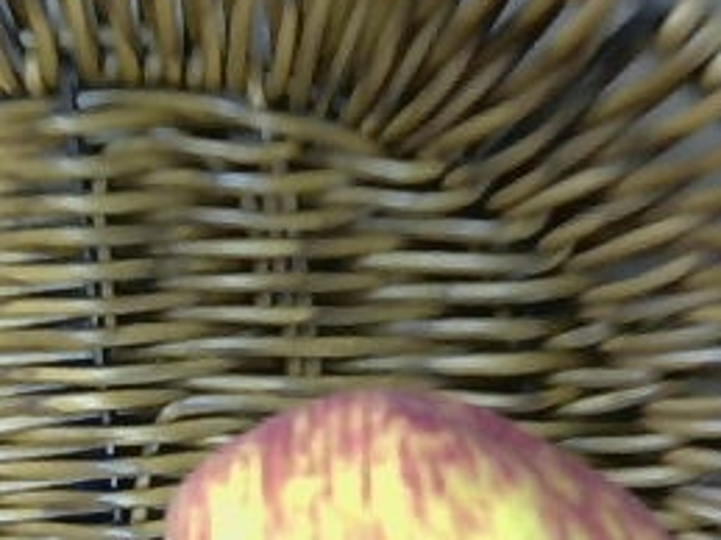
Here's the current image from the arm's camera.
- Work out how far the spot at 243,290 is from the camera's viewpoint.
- around 208 millimeters
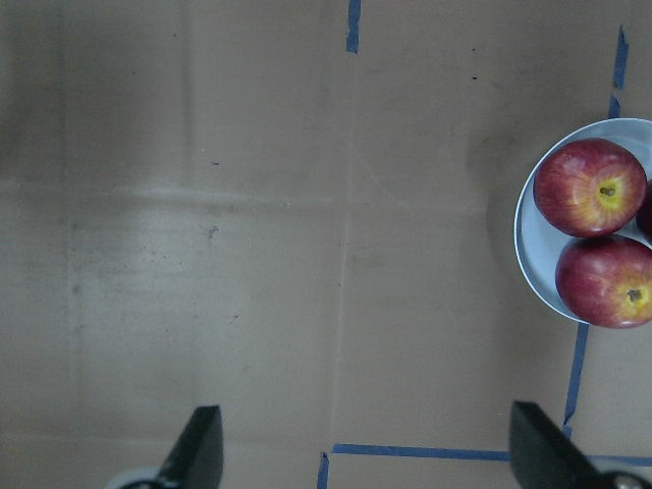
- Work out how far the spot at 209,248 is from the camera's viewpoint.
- around 428 millimeters
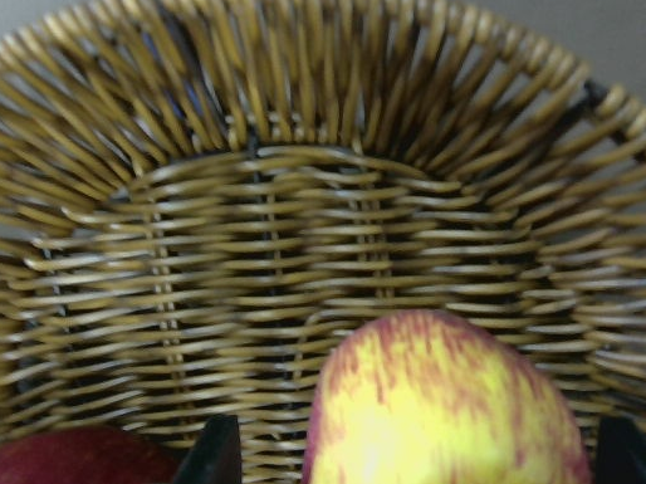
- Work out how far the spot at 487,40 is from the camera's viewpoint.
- around 122 millimeters
